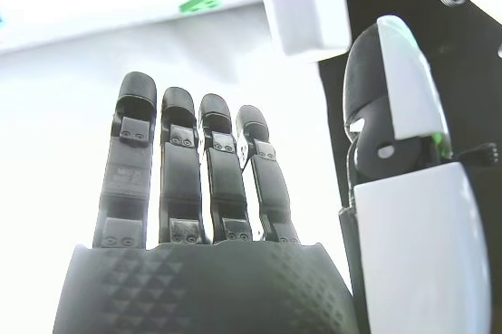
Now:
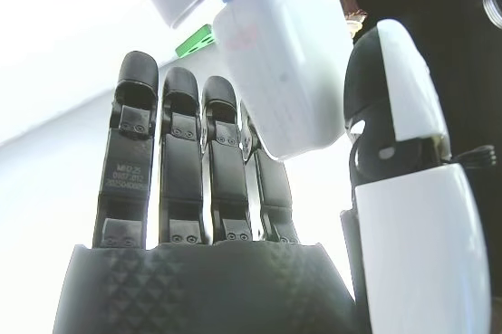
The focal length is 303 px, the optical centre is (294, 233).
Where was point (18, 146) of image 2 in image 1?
[2, 63]
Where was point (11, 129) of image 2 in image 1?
[1, 43]
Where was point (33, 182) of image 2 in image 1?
[12, 102]
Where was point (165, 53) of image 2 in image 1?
[169, 8]
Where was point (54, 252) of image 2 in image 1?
[21, 178]
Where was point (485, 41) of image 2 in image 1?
[440, 67]
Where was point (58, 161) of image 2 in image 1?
[42, 87]
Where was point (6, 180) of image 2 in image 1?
out of view
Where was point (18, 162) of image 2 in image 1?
out of view
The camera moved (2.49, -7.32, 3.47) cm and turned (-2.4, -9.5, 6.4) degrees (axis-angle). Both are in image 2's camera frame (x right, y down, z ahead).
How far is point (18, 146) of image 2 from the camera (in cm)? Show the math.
Match in image 1: (2, 63)
Lens distortion: too large to triangulate
Depth ≈ 34.2 cm
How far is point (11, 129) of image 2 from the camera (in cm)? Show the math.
Match in image 1: (1, 43)
Lens distortion: too large to triangulate
Depth ≈ 32.0 cm
